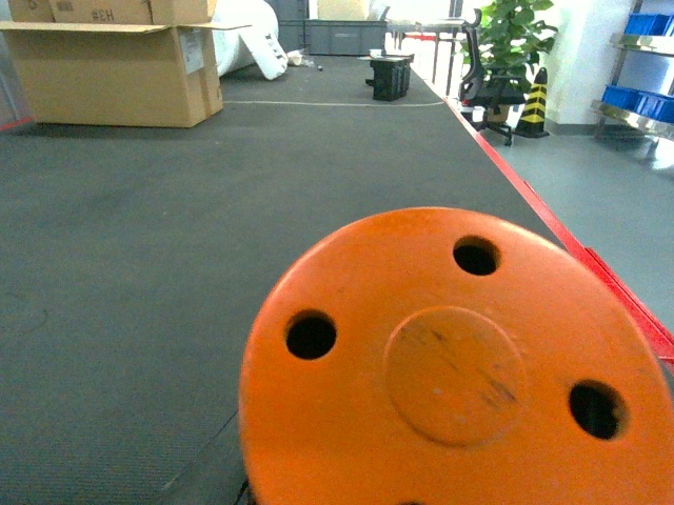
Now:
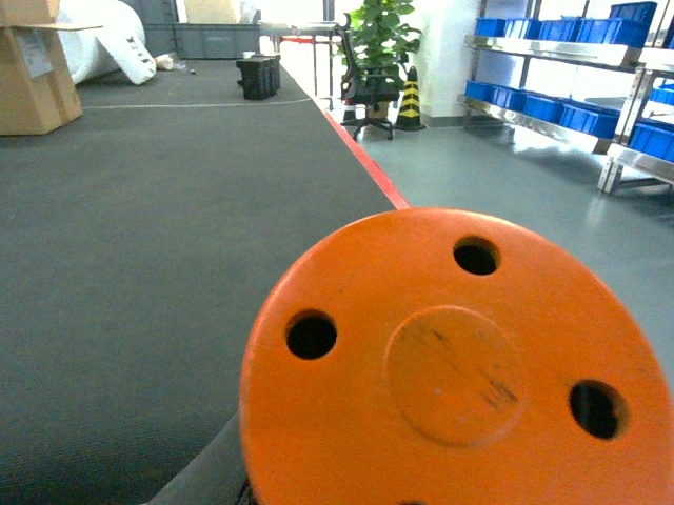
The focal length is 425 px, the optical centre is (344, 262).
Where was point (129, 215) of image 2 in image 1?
[268, 220]
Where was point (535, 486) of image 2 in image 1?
on the gripper
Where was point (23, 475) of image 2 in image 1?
out of view
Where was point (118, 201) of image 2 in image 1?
[257, 203]
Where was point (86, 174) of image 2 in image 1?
[227, 171]
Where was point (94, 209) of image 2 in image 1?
[235, 211]
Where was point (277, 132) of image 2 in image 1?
[410, 137]
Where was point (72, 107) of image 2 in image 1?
[215, 102]
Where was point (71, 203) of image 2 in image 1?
[214, 202]
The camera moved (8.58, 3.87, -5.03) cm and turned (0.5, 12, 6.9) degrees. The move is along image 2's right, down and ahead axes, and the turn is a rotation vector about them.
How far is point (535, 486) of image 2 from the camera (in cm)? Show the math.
Match in image 1: it moves with the camera, so can't triangulate
Estimated depth ~ 6.0 cm
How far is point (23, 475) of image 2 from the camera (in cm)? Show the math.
Match in image 1: out of view, so can't triangulate
Estimated depth ~ 31.3 cm
